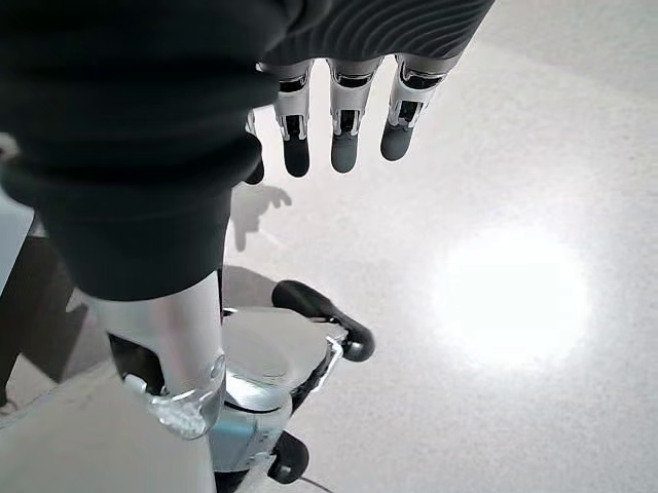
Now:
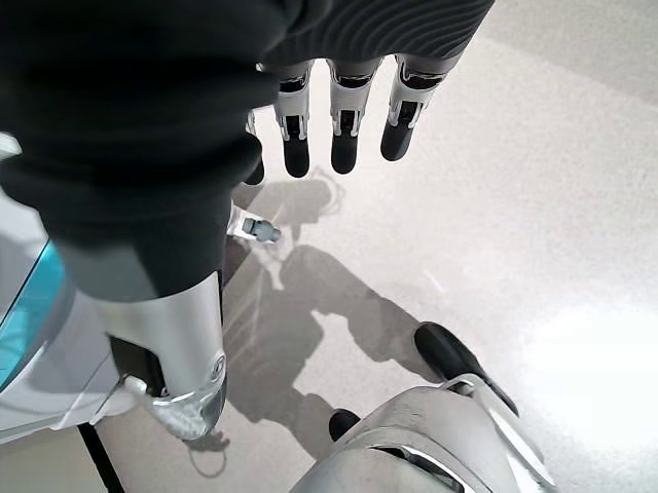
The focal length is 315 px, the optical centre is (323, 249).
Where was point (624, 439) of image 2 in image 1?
[465, 335]
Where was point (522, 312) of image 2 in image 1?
[366, 248]
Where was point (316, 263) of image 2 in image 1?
hidden
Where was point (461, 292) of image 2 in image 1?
[312, 244]
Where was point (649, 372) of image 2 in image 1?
[471, 271]
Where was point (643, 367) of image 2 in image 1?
[466, 268]
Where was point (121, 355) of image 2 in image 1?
on the gripper
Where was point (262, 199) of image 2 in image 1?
hidden
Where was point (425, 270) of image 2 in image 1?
[277, 232]
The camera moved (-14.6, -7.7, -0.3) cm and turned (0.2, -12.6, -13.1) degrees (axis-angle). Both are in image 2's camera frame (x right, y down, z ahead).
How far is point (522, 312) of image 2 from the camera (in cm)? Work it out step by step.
Match in image 1: (366, 248)
Lens distortion: small
Without the rotation = (366, 248) rotated by (-0.2, 12.6, 13.1) degrees = (438, 268)
Shift in x = 438 - 522 = -84 px
Pixels from centre = 438 - 323 = 115 px
Depth = (focal length * move right - pixels from centre * move ahead) / shift = (315 * (-14.6) - 115 * (-0.3)) / (-84) = (-4599 - (-34.5)) / (-84) = -4564.5 / (-84) = 54.3 cm
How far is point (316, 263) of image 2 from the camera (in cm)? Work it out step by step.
Match in image 1: hidden, so can't triangulate
Estimated depth ≈ 72.3 cm
